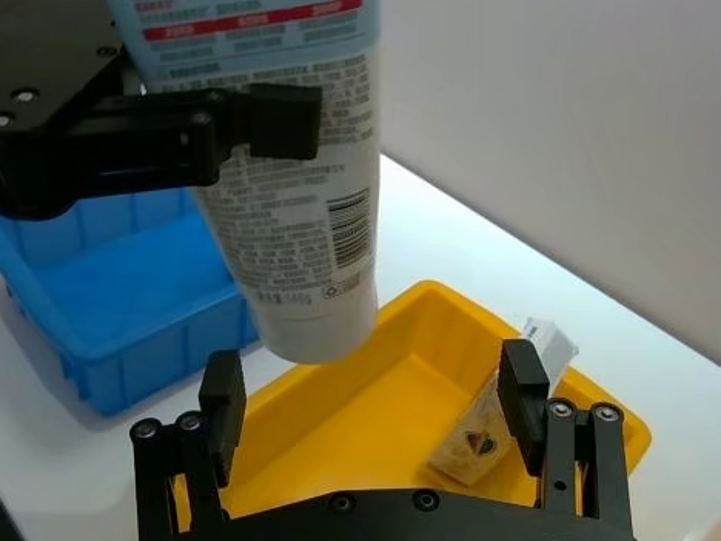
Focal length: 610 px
In camera coordinates, the surface at (276,461) has a depth of three hundred eighty-six millimetres.
The surface at (633,346) is at a depth of five hundred twenty-four millimetres.
The z-distance from the camera to the surface at (199,17) is one hundred thirty-five millimetres.
From the camera's viewpoint, the farther of the surface at (509,231) and the surface at (603,452) is the surface at (509,231).
